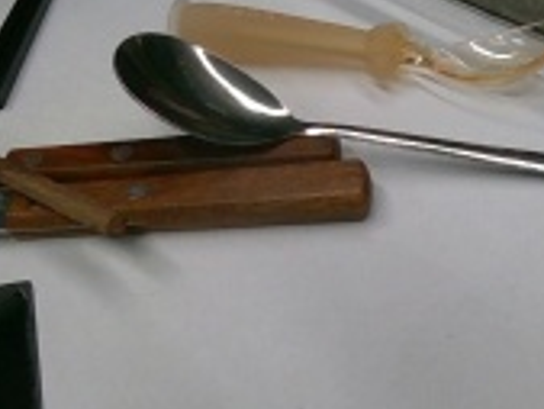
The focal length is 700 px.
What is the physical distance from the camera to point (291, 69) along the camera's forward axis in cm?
23.6

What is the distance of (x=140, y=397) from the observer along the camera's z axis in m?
0.154

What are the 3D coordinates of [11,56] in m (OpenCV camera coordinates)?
(-0.094, -0.053, 0.261)

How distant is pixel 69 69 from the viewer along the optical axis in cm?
25.6

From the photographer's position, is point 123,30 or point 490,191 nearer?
point 490,191

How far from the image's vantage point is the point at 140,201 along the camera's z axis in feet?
0.608

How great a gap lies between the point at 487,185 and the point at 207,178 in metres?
0.075

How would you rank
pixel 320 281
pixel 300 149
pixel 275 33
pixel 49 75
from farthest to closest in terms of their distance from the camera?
pixel 49 75
pixel 275 33
pixel 300 149
pixel 320 281

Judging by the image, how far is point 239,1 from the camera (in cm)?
27.7

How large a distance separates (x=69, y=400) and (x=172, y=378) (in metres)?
0.023

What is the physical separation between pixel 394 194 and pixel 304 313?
4.6cm

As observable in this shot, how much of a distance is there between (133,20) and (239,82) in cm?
9.9

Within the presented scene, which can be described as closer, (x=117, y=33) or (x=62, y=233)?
(x=62, y=233)

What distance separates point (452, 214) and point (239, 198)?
55mm

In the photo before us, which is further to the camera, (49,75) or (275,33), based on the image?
(49,75)

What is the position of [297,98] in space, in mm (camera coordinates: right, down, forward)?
(8, -33, 225)

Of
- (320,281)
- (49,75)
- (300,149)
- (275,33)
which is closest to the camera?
(320,281)

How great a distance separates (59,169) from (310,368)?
0.093 meters

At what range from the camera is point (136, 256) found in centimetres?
18.5

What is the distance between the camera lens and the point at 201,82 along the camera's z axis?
19.1 cm

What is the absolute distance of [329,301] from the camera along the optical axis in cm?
16.6

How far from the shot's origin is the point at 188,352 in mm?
160

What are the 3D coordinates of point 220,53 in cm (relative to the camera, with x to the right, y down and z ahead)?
(-1.7, -5.0, 23.8)
